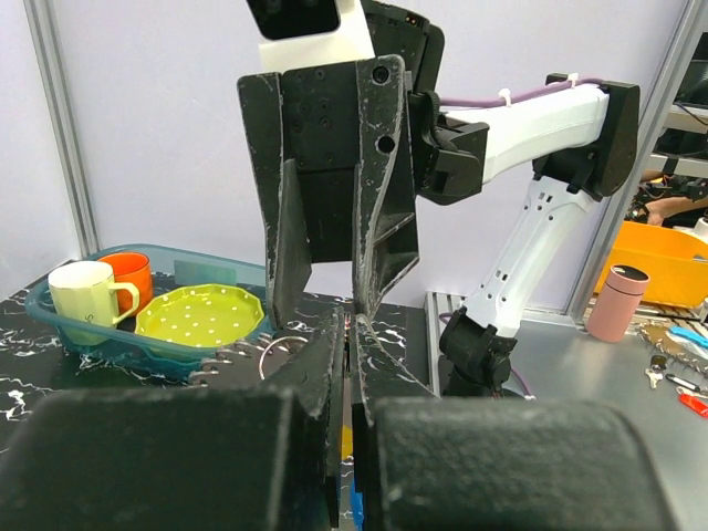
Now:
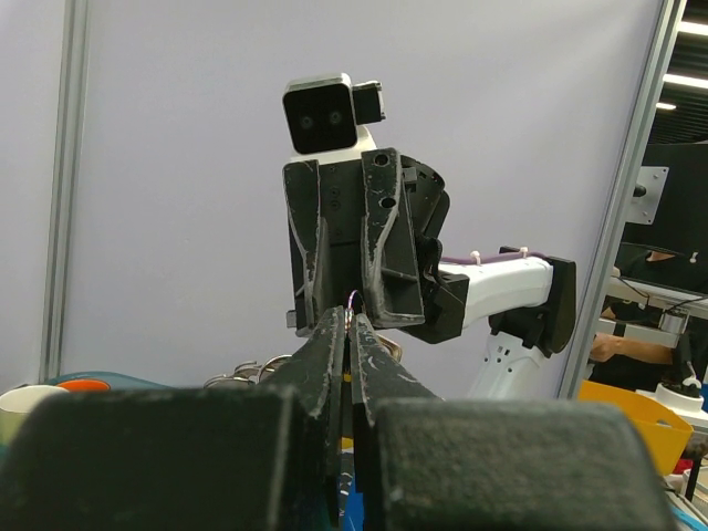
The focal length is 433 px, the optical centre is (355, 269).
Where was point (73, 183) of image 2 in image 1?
[55, 39]
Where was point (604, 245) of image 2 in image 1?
[671, 64]
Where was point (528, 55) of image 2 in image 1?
out of view
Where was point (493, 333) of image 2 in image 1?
[536, 178]
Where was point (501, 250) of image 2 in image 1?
[547, 79]
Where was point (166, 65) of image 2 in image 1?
out of view
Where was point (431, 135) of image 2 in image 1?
out of view
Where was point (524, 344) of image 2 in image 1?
[569, 189]
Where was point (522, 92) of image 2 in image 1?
out of view
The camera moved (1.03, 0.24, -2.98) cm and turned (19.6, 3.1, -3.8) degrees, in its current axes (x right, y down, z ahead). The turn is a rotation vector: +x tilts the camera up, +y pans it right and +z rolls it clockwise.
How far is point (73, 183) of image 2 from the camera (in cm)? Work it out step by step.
Match in image 1: (55, 39)
Lens distortion: small
With the camera's turn undone = (55, 39) rotated by (-19.6, -3.1, 3.8) degrees = (67, 183)
Parallax in x = 67 - 73 = -6 px, too small to triangulate
Estimated depth ~ 84.3 cm
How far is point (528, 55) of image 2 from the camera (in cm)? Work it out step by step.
Match in image 1: out of view, so can't triangulate
Estimated depth ~ 77.3 cm
